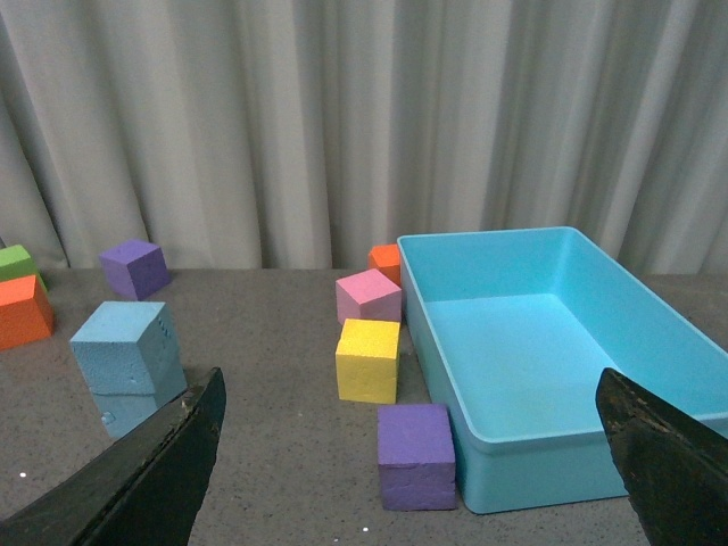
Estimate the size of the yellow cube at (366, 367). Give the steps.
Physical size ≈ 8.2 cm
Opposite edges: (364, 401), (369, 320)
Apparent size = √((369 - 364)² + (401 - 320)²) = 81 px
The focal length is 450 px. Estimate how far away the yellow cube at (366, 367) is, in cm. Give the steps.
Distance from the camera = focal length · physical size / apparent size = 450 · 8.2 / 81 = 45.6 cm
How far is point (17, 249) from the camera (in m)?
0.645
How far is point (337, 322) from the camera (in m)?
0.587
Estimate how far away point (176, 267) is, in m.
0.727
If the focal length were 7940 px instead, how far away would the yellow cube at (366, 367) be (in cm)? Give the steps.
Distance from the camera = focal length · physical size / apparent size = 7940 · 8.2 / 81 = 803.8 cm
